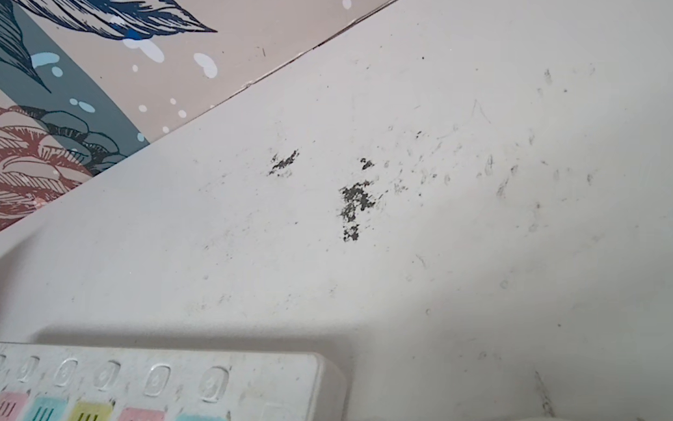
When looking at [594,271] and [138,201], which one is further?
[138,201]

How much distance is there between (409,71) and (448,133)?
8.5cm

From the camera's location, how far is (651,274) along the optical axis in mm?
181

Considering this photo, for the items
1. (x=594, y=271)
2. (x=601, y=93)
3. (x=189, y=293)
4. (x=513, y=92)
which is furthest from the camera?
(x=189, y=293)

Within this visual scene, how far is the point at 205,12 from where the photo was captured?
468 millimetres

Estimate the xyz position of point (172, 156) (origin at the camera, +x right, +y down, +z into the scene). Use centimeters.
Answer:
(-16.4, -5.0, 46.0)

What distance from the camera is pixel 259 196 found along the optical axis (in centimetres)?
35.0

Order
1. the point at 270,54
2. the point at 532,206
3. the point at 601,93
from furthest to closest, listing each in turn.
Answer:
the point at 270,54 > the point at 601,93 > the point at 532,206

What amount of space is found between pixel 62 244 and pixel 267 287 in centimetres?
28.4

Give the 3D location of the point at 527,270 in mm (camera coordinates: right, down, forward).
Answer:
(95, 28, 210)

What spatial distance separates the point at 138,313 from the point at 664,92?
0.37 metres

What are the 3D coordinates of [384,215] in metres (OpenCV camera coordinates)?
(0.031, 0.003, 0.275)

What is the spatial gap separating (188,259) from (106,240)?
12.6cm

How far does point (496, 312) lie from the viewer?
0.671 ft

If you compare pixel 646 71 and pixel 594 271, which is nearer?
pixel 594 271

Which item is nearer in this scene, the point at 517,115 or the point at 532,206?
the point at 532,206

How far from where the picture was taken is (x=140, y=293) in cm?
34.7

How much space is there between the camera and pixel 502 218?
234 mm

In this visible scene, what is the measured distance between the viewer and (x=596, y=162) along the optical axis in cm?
22.6

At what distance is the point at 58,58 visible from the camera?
1.587ft

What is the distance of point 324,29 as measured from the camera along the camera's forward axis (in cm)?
48.7

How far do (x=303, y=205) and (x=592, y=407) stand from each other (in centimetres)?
21.3

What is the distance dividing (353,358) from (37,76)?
46.4cm
